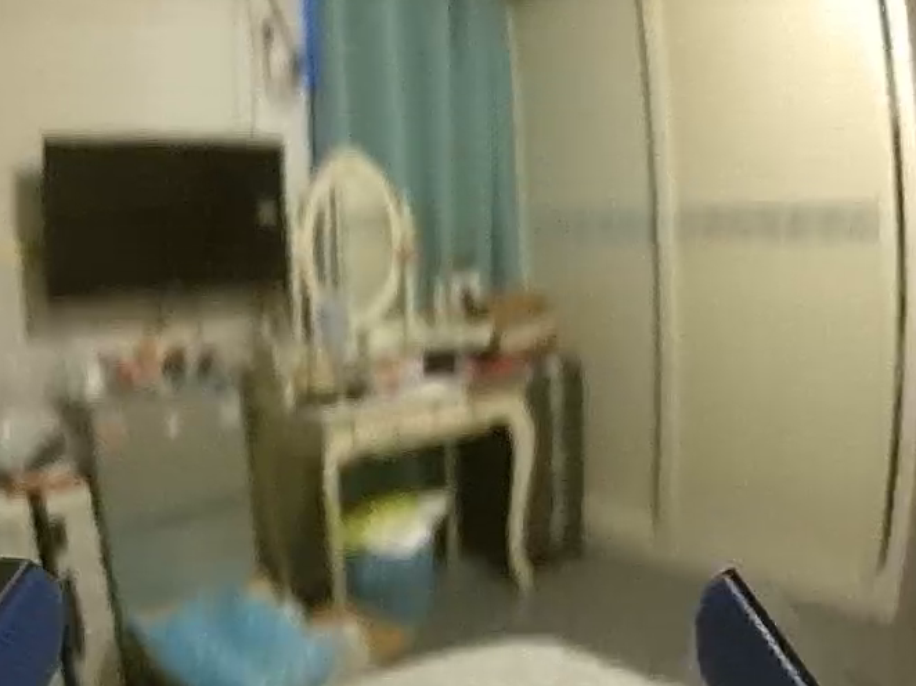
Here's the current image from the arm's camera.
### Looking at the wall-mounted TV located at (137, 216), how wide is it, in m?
My estimate is 0.411 meters.

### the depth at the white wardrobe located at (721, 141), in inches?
91.6 inches or so.

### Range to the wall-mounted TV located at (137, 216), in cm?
Looks like 216.3 centimeters.

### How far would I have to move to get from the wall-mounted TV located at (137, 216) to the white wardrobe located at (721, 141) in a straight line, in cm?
About 167.3 centimeters, straight-line.

